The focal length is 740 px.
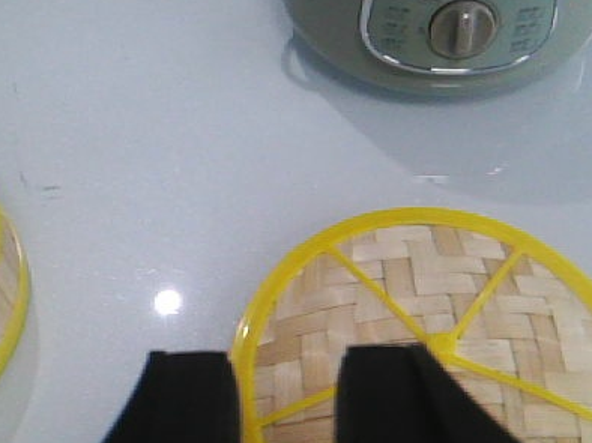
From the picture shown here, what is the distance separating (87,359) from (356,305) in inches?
6.17

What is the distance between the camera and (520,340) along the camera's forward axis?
391 mm

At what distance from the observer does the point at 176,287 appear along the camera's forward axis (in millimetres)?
453

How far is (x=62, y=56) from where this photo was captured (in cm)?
58.0

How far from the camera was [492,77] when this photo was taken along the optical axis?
0.495m

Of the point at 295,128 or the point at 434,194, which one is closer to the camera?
the point at 434,194

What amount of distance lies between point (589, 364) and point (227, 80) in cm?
32.1

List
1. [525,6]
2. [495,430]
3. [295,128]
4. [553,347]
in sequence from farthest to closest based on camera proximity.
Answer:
[295,128] > [525,6] > [553,347] > [495,430]

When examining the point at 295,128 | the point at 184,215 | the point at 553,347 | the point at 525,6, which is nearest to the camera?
the point at 553,347

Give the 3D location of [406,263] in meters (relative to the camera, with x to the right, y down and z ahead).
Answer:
(0.063, 0.024, 0.427)

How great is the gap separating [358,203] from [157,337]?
0.514 feet

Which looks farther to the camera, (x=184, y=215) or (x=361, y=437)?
(x=184, y=215)

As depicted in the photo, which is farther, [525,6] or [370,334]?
[525,6]

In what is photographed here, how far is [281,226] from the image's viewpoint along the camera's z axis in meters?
0.479

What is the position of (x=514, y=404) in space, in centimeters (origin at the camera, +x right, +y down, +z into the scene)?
(10.7, 9.0, 37.0)

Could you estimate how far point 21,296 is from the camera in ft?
1.417

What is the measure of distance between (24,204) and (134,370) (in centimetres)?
14.9

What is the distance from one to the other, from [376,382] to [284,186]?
15.41 inches

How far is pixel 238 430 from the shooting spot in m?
0.101

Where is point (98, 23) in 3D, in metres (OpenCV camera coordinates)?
(-0.163, -0.164, 0.604)

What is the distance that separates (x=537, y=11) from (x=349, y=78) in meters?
0.150

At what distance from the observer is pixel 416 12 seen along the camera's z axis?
0.455 meters

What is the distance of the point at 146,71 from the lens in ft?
1.867
